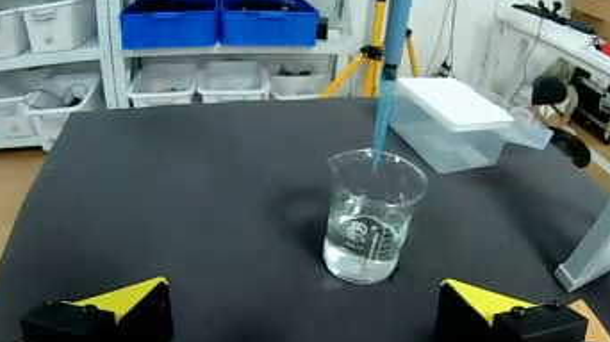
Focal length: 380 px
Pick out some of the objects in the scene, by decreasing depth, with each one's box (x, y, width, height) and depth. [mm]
1. white storage bin: [198, 61, 73, 42]; 1821 mm
2. white storage bin: [128, 62, 70, 47]; 1719 mm
3. white storage bin: [27, 75, 75, 76]; 1490 mm
4. glass beaker: [323, 150, 105, 135]; 234 mm

